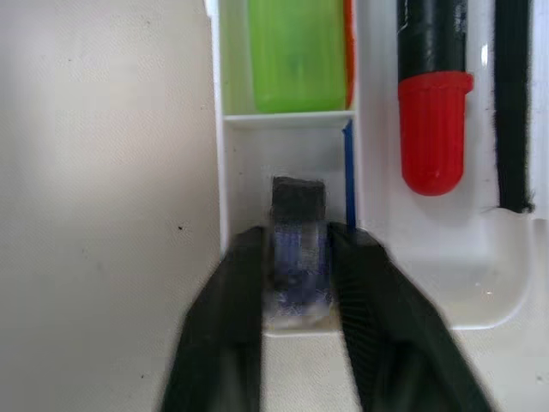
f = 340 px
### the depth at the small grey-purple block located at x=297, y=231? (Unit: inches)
about 3.5 inches

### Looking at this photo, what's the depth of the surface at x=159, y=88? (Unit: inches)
about 4.0 inches

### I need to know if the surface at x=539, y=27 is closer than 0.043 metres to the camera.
no

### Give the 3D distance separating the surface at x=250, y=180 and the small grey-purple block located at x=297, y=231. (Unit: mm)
about 25 millimetres

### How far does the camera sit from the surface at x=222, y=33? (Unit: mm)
about 94 millimetres

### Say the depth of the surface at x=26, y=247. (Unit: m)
about 0.106 metres

